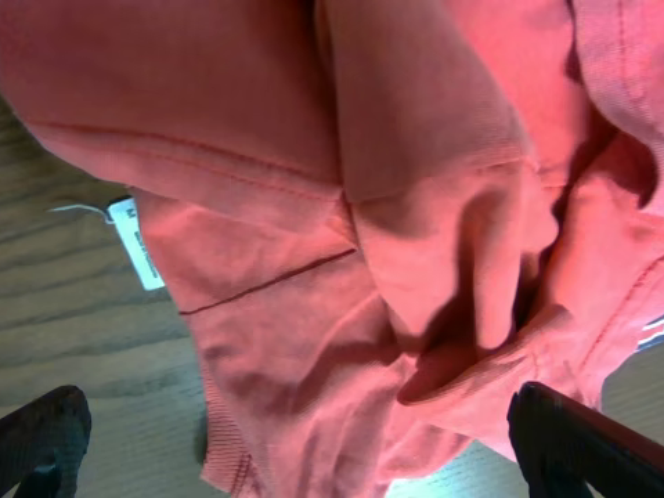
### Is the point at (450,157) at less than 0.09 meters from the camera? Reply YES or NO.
NO

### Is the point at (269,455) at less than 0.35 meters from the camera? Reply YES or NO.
YES

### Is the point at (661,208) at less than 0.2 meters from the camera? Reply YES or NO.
YES

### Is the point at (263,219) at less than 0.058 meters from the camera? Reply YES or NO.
NO

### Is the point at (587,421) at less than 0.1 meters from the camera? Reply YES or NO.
YES

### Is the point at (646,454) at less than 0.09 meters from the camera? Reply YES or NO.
YES

